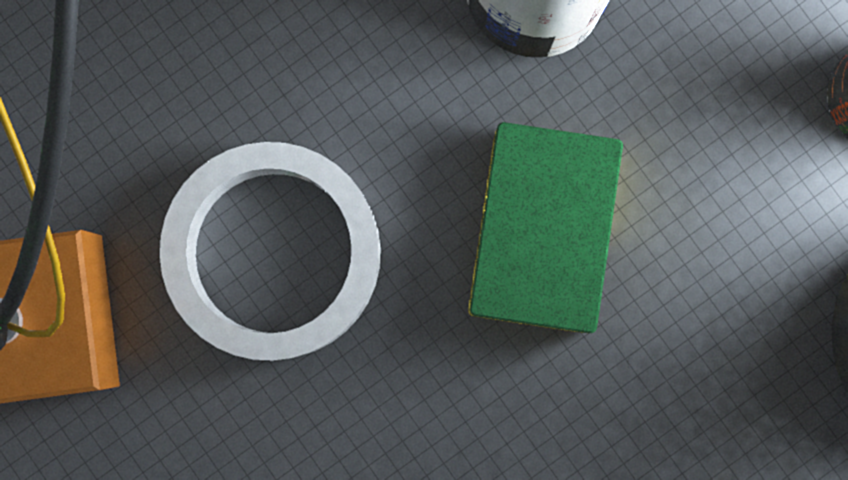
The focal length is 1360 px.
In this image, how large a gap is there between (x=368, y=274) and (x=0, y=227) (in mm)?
180

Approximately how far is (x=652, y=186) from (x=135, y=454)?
0.907 feet

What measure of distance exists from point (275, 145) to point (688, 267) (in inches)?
8.00

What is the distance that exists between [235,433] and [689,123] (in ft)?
0.86

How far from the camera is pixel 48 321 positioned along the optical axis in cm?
60.6

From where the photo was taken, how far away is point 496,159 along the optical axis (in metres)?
0.62

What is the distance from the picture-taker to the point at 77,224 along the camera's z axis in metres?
0.65

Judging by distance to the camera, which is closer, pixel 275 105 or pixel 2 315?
pixel 2 315

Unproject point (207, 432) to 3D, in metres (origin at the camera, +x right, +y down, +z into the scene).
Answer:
(-0.102, 0.091, 0.644)

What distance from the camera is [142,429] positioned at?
0.65 m

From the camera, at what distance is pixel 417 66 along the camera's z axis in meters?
0.65

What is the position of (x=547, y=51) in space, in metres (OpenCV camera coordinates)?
(0.058, -0.088, 0.635)

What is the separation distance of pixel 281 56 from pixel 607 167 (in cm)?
16.6

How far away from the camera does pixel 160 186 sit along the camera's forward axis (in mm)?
652

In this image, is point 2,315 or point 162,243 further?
point 162,243

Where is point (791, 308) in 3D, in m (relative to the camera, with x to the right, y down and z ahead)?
(0.174, 0.032, 0.646)

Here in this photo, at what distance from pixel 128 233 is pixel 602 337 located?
0.23 metres

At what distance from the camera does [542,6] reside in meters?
0.55

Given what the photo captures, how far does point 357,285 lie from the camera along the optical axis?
0.62 meters

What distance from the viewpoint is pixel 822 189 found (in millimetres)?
649
